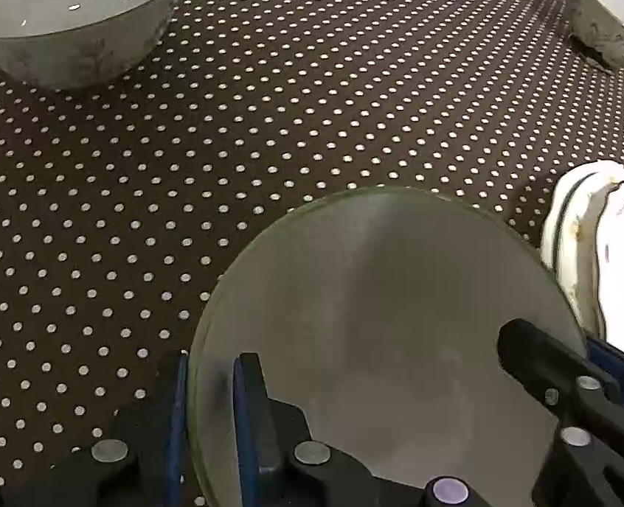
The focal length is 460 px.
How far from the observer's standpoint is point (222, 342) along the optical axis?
0.114m

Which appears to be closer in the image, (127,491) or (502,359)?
(127,491)

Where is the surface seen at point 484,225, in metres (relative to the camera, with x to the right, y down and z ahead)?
(0.059, -0.009, 0.146)

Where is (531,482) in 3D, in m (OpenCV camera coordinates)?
(0.074, 0.070, 0.119)

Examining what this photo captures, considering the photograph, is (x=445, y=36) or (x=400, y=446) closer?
(x=400, y=446)

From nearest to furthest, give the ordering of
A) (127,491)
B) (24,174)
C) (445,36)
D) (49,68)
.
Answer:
(127,491), (49,68), (24,174), (445,36)

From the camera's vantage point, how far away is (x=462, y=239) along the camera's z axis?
5.85 inches

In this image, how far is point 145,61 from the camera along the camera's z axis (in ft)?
0.795

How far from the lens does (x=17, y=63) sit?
0.518ft

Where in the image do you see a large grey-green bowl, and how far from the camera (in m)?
[380,322], 0.154 m

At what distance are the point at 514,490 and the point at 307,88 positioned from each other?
22.7 cm

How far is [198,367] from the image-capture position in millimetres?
107

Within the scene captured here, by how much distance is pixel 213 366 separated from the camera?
0.111m

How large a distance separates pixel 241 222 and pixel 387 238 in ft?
0.269

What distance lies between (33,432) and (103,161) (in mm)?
134

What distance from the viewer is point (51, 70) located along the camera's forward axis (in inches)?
6.64

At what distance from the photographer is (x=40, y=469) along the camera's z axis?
5.44 inches

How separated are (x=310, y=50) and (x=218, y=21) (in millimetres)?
66

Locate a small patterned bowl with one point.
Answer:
(609,20)
